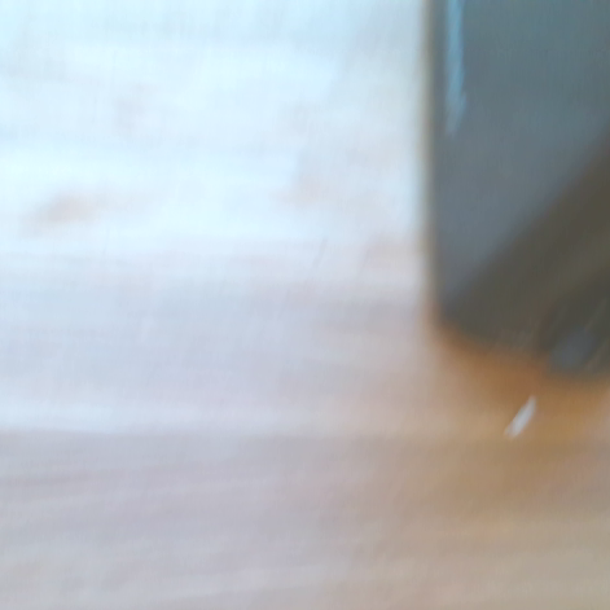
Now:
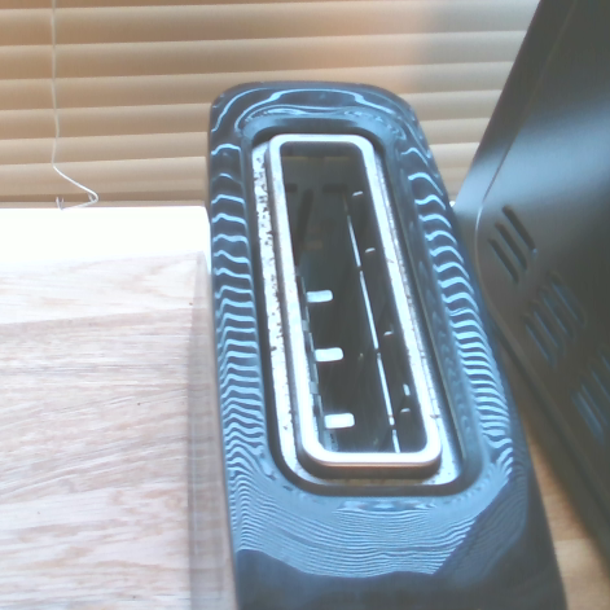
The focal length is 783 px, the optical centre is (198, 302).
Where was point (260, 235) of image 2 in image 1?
out of view
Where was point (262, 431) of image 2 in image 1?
out of view
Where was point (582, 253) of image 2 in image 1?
out of view
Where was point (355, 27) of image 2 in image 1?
out of view
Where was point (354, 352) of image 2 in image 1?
out of view
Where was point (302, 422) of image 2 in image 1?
out of view
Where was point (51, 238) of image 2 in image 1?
out of view
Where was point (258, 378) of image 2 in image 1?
out of view
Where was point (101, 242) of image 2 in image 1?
out of view
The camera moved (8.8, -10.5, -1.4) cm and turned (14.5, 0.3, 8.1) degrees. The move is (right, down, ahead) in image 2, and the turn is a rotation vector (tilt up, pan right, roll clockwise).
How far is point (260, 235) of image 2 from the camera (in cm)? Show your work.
In image 1: out of view, so can't triangulate
Estimated depth ≈ 26.0 cm
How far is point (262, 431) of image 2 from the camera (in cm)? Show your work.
In image 1: out of view, so can't triangulate
Estimated depth ≈ 21.4 cm
